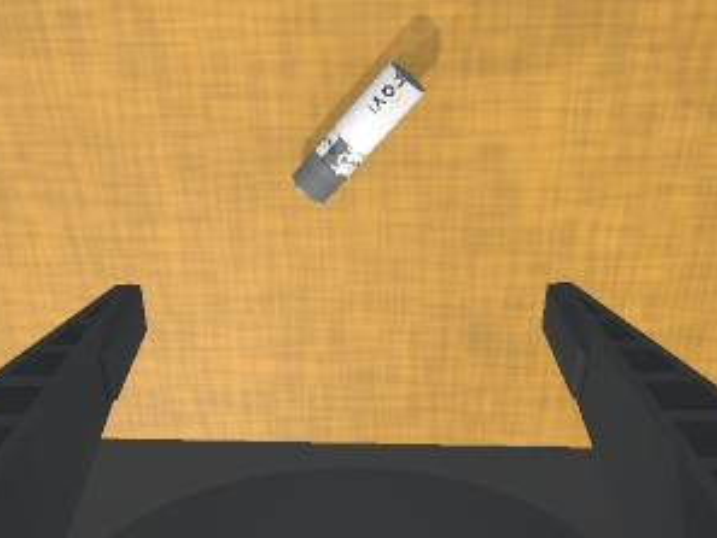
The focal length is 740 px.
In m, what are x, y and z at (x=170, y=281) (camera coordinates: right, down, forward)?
(-0.070, 0.004, 0.275)

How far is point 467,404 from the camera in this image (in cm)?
29.7

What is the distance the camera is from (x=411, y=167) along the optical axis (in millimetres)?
250

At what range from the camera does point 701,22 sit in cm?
22.3

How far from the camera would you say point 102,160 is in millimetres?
253

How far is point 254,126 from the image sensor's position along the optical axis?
0.802 feet

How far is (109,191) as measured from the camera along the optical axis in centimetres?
25.8

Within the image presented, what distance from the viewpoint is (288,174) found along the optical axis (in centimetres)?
25.3

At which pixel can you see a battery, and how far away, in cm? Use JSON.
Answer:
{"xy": [358, 133], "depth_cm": 23.0}

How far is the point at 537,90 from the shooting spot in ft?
0.77
